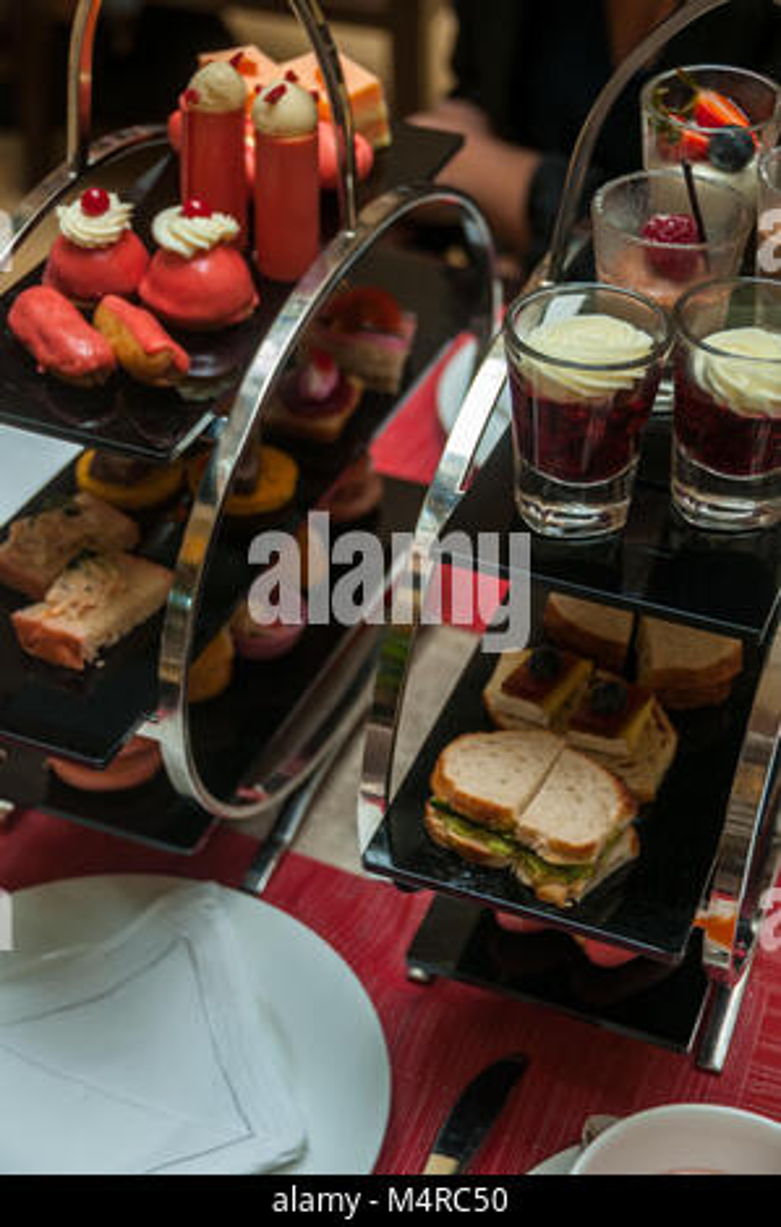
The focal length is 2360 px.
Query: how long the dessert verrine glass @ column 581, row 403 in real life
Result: I'd say 80 millimeters.
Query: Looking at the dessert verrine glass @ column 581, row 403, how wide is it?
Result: Around 43 millimeters, I'd say.
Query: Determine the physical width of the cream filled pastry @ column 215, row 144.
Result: roughly 24 millimeters
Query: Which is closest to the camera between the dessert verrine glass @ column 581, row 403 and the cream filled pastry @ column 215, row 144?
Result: the dessert verrine glass
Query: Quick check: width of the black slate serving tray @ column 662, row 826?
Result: 121 millimeters, roughly.
